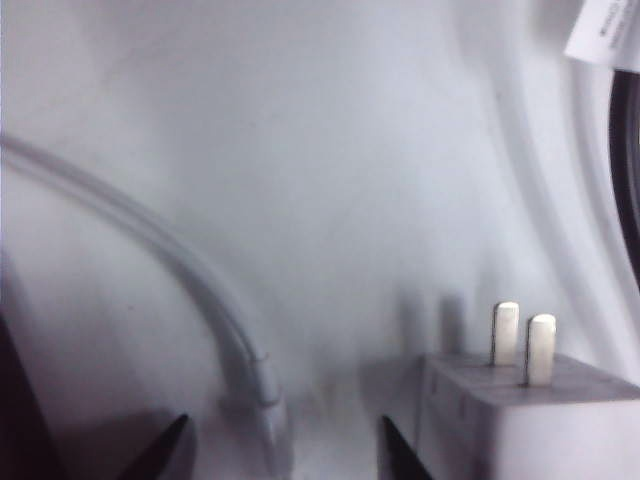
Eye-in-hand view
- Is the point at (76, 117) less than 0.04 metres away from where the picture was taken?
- no
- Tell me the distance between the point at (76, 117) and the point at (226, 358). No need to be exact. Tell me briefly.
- The 3D distance between the point at (76, 117) and the point at (226, 358) comes to 0.06 metres.
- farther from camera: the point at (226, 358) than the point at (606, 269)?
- no
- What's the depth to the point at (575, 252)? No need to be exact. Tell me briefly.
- The point at (575, 252) has a depth from the camera of 0.12 metres.
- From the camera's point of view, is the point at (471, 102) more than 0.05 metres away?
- yes
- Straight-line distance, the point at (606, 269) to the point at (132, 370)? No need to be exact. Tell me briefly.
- The straight-line distance between the point at (606, 269) and the point at (132, 370) is 0.12 metres.
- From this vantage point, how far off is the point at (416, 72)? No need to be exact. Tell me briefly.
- From where the picture was taken, the point at (416, 72) is about 0.11 metres away.
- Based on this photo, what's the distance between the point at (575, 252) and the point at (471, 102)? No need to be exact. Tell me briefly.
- From the point at (575, 252) to the point at (471, 102) it is 0.05 metres.
